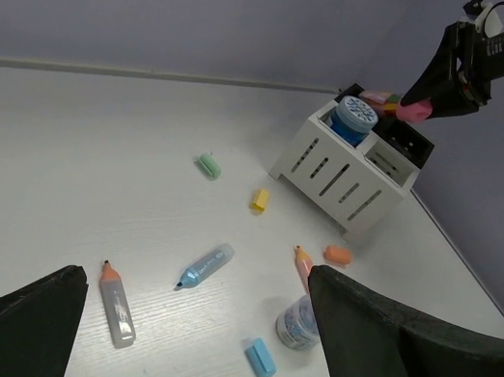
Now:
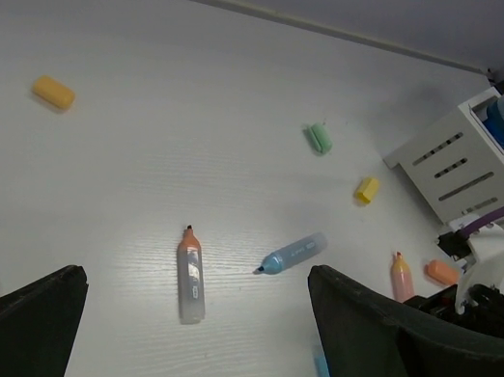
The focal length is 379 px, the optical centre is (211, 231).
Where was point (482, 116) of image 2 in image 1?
[329, 122]
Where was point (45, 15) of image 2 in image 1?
out of view
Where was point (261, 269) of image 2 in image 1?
[179, 285]
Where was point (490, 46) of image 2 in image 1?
[333, 72]
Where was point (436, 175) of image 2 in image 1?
[311, 176]
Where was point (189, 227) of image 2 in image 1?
[106, 261]
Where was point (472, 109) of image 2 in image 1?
[320, 118]
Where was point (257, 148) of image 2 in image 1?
[156, 184]
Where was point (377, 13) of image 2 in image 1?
[236, 59]
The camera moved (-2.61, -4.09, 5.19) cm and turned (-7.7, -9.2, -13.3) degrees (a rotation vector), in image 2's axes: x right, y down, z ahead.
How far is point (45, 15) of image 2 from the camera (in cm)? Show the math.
Same point in image 1: out of view, so can't triangulate
Depth by eye: about 45.6 cm
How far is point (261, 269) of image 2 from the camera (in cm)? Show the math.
Same point in image 1: (179, 285)
Lens distortion: small
Without the rotation = (179, 285) rotated by (7.7, 9.2, 13.3) degrees = (234, 232)
Disparity in y = 232 - 269 = -37 px
Pixels from centre = 232 - 231 = 1 px
Depth = (focal length * move down - pixels from centre * move ahead) / disparity = (379 * (-4.09) - 1 * 5.19) / (-37) = (-1550.11 - 5.19) / (-37) = -1555.3 / (-37) = 42.0 cm
